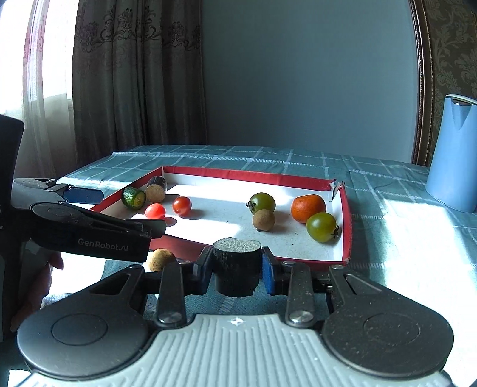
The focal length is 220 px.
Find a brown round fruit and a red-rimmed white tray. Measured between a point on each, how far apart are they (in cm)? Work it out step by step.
Brown round fruit: pixel (264, 218), depth: about 26.5 cm
Red-rimmed white tray: pixel (219, 194), depth: about 36.8 cm
Difference in the image plane: about 6.8 cm
Depth difference = 36.8 - 26.5 = 10.3 cm
Distance = sqrt(difference in the image plane^2 + depth difference^2) = sqrt(6.8^2 + 10.3^2) = 12.3 cm
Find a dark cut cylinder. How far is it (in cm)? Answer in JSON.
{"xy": [237, 263], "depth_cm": 11.9}
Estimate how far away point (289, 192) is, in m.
0.35
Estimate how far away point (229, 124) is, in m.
1.35
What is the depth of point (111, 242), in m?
0.13
